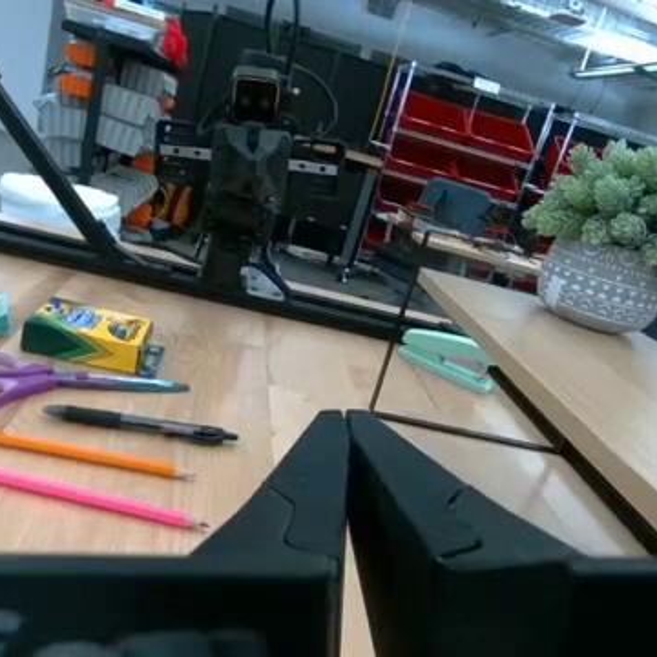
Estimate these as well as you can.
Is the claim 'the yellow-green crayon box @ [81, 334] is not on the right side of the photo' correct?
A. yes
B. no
A.
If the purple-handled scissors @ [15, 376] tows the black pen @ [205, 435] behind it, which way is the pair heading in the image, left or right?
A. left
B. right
A.
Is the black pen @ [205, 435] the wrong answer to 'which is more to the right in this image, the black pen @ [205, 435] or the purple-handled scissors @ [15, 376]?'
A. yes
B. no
B.
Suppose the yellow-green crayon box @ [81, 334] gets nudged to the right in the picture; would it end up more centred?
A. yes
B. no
A.
